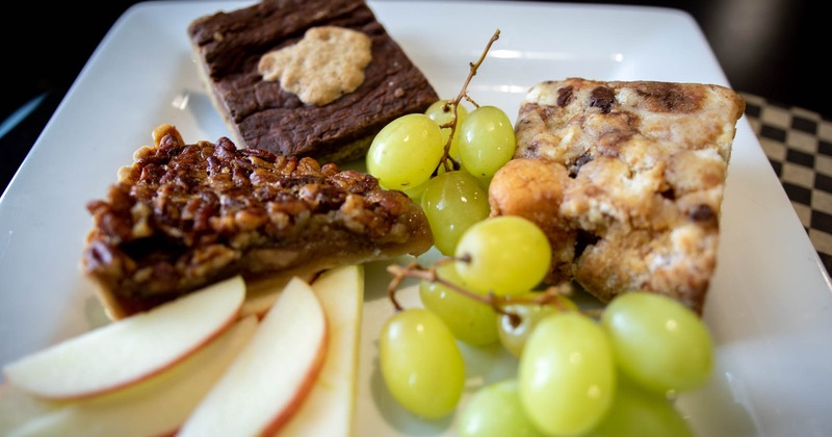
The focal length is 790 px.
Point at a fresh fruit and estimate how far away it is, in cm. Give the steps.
Pixel: (421, 363)
Edge pixels: (401, 311), (442, 416)
Size in pixels = √((442 - 401)² + (416 - 311)²) = 113 px
True size ≈ 2.4 cm
Depth = focal length × true size / size in pixels = 790 × 2.4 / 113 = 16.8 cm
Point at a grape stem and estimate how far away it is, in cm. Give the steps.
Pixel: (476, 297)
Edge pixels: (387, 270), (568, 309)
Size in pixels = √((568 - 387)² + (309 - 270)²) = 185 px
True size ≈ 3.9 cm
Depth = focal length × true size / size in pixels = 790 × 3.9 / 185 = 16.7 cm
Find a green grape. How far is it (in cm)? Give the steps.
Pixel: (658, 341)
Edge pixels: (609, 303), (707, 379)
Size in pixels = √((707 - 609)² + (379 - 303)²) = 124 px
True size ≈ 2.4 cm
Depth = focal length × true size / size in pixels = 790 × 2.4 / 124 = 15.3 cm
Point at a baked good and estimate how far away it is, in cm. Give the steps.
Pixel: (237, 222)
Edge pixels: (91, 231), (421, 209)
Size in pixels = √((421 - 91)² + (231 - 209)²) = 331 px
True size ≈ 7.8 cm
Depth = focal length × true size / size in pixels = 790 × 7.8 / 331 = 18.6 cm
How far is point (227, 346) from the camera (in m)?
0.17
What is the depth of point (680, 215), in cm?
17.5
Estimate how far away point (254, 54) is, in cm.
25.1
